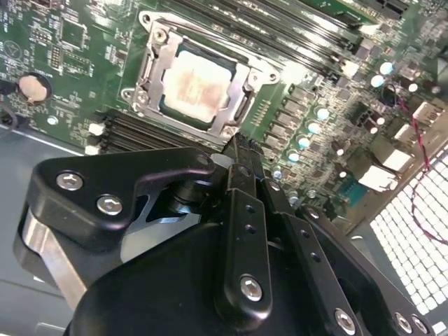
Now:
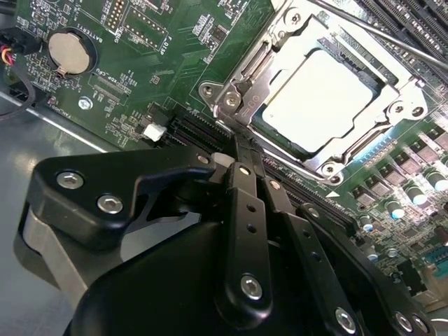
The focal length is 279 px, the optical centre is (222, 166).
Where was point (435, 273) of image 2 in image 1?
[349, 204]
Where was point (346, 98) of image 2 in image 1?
[215, 78]
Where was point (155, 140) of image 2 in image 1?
[98, 134]
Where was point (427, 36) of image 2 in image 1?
[252, 26]
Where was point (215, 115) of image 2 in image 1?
[135, 110]
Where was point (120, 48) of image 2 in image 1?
[64, 78]
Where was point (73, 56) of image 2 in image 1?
[35, 89]
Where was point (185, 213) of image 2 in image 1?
on the gripper
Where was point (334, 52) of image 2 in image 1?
[195, 50]
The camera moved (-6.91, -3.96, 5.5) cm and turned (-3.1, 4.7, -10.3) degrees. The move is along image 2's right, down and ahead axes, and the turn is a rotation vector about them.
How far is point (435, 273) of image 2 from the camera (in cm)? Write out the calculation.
In image 1: (349, 204)
Lens distortion: small
Without the rotation = (349, 204) rotated by (3.1, -4.7, 10.3) degrees = (315, 207)
Parallax in x = 315 − 435 = -120 px
Pixels from centre = 315 − 222 = 93 px
Depth = (focal length × move right − pixels from centre × move ahead) / parallax = (279 × (-6.91) − 93 × 5.5) / (-120) = (-1927.89 − 511.5) / (-120) = -2439.39 / (-120) = 20.3 cm
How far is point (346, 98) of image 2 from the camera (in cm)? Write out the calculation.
In image 1: (215, 78)
Lens distortion: small
Without the rotation = (215, 78) rotated by (3.1, -4.7, 10.3) degrees = (209, 59)
Parallax in x = 209 − 346 = -137 px
Pixels from centre = 209 − 222 = -13 px
Depth = (focal length × move right − pixels from centre × move ahead) / parallax = (279 × (-6.91) − (-13) × 5.5) / (-137) = (-1927.89 − (-71.5)) / (-137) = -1856.39 / (-137) = 13.6 cm
